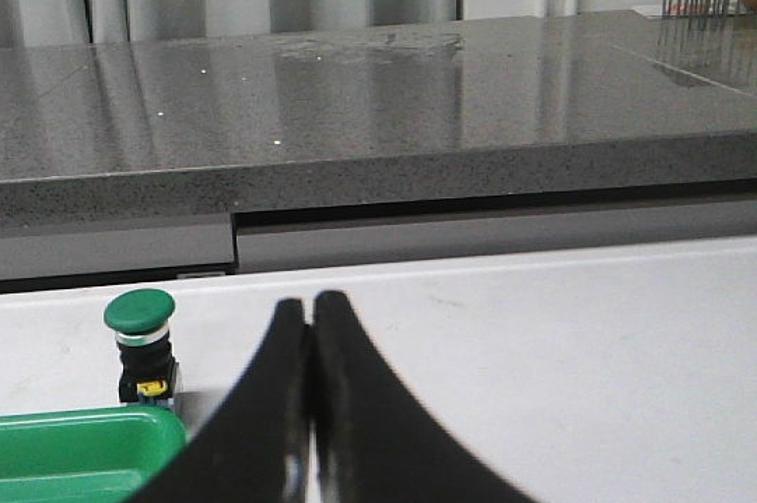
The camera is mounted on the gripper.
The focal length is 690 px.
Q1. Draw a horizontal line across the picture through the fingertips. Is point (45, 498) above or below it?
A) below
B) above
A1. A

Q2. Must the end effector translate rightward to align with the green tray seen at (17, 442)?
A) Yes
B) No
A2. B

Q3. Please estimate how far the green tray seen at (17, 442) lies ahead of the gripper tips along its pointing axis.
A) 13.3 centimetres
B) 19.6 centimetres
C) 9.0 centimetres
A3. B

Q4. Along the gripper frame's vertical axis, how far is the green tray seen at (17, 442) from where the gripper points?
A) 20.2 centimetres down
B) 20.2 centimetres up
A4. A

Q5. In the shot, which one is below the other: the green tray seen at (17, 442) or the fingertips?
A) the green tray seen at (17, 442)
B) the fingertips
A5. A

